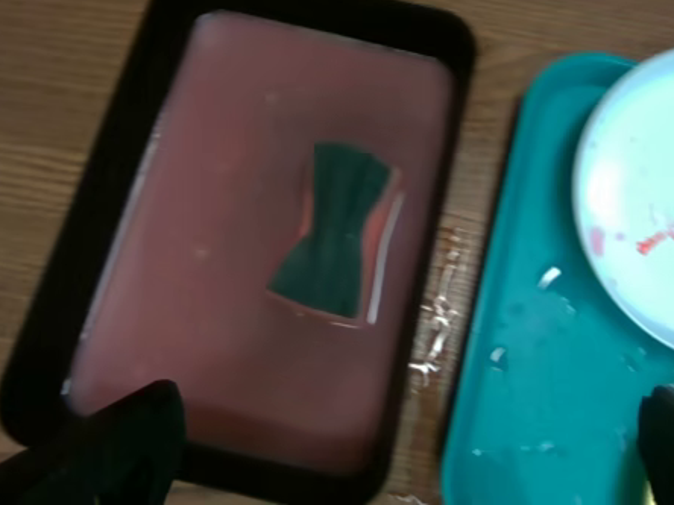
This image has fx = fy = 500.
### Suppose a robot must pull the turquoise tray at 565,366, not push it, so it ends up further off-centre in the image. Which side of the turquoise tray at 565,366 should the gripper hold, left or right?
Right.

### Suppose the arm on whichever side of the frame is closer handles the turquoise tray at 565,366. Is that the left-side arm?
No.

